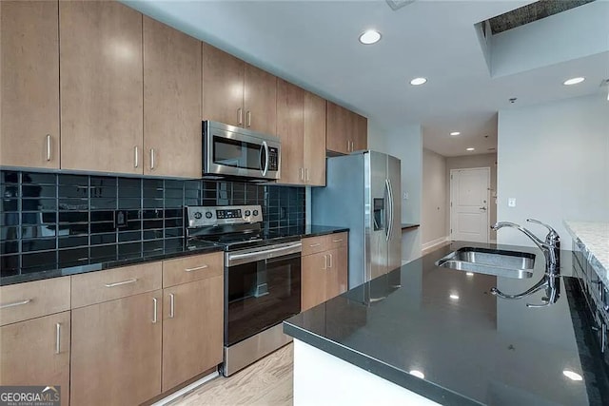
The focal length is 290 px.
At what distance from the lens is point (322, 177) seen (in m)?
3.23

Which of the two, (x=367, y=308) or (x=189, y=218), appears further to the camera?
(x=189, y=218)

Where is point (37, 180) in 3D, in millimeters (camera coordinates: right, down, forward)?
(-1504, -129, 1637)

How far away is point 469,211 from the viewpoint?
24.5ft

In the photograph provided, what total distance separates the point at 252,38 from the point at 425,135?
4.07m

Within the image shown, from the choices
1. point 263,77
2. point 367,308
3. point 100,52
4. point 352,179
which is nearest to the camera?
point 367,308

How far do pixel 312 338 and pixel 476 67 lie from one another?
2.73 m

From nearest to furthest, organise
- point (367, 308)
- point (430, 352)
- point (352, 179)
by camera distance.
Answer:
point (430, 352)
point (367, 308)
point (352, 179)

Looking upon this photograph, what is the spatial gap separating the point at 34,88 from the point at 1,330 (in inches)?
42.4

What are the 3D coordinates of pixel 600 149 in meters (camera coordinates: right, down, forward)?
(3.25, -0.58, 3.19)

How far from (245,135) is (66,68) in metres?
1.11

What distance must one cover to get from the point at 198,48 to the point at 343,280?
98.4 inches

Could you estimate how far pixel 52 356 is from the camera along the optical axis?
129 centimetres

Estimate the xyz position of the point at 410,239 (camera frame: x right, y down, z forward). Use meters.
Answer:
(1.70, 0.58, 4.65)

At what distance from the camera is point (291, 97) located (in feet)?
9.30

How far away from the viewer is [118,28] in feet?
5.48

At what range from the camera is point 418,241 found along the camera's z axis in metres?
4.62

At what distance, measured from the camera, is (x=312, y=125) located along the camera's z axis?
3.10 m

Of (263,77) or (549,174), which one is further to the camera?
(549,174)

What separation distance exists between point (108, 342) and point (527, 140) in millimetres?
4562

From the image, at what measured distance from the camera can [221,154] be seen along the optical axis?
2146 mm

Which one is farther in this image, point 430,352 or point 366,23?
point 366,23

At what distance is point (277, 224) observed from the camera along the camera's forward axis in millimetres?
3107
